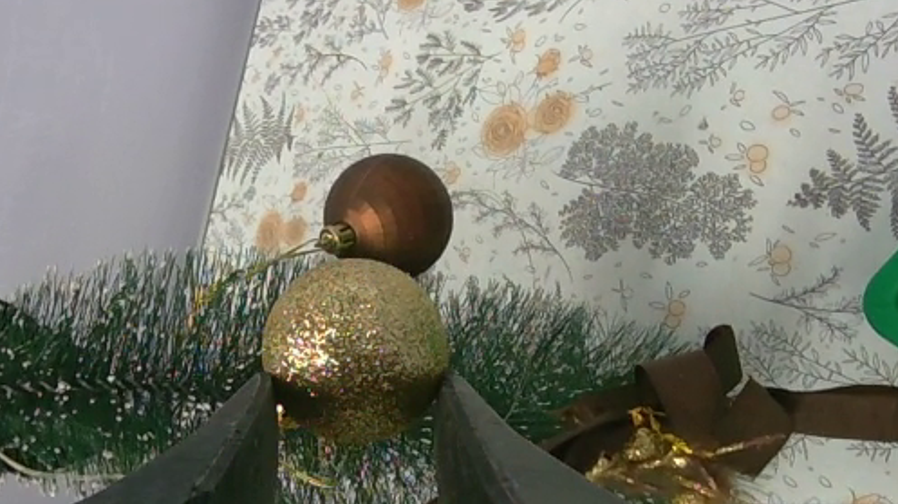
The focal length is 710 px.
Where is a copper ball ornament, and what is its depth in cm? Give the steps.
Location: (387, 212)
Endpoints: (328, 195), (453, 226)
Size in the image = √((453 - 328)² + (226 - 195)²) = 129 px
True size ≈ 4.7 cm
Depth = focal length · true size / size in the image = 710 · 4.7 / 129 = 25.9 cm
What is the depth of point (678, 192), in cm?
42.1
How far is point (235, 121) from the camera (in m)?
0.791
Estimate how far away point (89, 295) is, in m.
0.209
